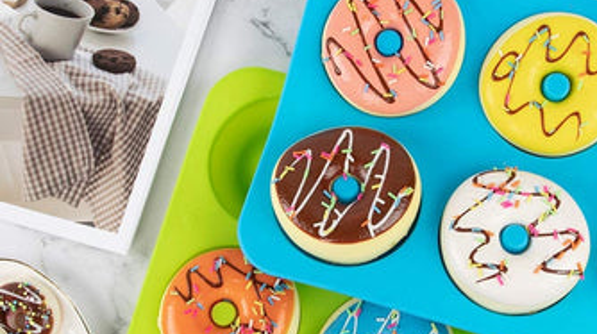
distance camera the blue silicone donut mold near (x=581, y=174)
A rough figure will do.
620 mm
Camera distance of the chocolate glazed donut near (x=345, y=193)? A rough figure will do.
586 mm
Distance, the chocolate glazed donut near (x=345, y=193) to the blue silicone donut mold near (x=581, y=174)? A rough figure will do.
122 mm
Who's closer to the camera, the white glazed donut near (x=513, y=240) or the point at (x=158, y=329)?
The white glazed donut near (x=513, y=240)
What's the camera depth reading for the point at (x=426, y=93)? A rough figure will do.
614 mm
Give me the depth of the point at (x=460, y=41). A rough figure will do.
618 mm
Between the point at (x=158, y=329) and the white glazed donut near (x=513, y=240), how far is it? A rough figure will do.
216 mm
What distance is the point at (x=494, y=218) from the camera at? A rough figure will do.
591 mm
